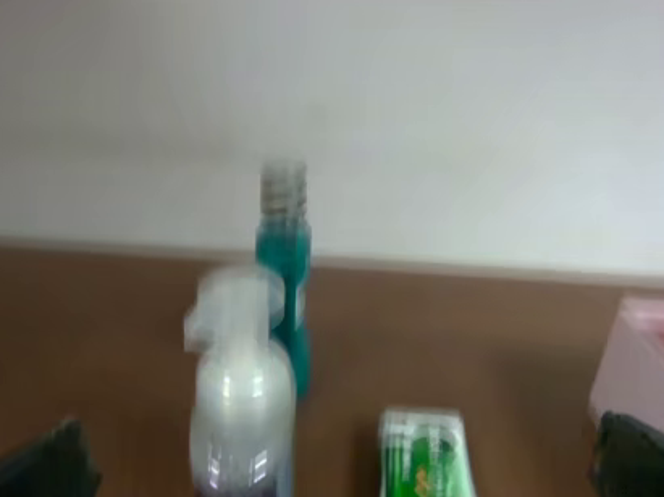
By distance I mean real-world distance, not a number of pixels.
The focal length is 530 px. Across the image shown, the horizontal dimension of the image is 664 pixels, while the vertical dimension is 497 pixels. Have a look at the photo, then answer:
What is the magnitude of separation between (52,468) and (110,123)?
23.56 inches

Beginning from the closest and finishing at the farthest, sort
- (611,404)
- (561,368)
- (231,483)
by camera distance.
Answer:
(231,483) < (611,404) < (561,368)

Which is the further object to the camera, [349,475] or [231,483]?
[349,475]

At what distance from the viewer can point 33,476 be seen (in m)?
0.079

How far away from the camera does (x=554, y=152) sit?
0.588 meters

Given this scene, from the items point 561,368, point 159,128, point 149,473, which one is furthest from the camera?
point 159,128

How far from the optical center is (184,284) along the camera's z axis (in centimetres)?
57.3

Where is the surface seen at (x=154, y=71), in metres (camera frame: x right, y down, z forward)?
(-0.196, -0.195, 0.589)

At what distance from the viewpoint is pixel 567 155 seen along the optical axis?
58.8cm

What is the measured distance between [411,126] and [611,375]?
0.333 meters

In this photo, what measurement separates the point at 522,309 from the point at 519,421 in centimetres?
18.7

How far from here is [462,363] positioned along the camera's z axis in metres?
0.454

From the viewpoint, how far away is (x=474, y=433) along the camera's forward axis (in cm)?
37.3

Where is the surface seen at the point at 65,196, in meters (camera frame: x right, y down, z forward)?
(-0.327, -0.064, 0.655)

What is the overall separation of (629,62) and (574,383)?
0.350 meters

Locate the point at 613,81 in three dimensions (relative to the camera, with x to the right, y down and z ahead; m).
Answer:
(0.303, -0.180, 0.554)

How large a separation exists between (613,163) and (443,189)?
0.636 ft

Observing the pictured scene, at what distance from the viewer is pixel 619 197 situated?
1.973 feet

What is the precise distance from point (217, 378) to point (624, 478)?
0.156m

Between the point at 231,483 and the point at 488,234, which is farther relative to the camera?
the point at 488,234

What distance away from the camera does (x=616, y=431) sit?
0.087 meters

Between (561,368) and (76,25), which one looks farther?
(76,25)

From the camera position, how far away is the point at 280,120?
599 mm
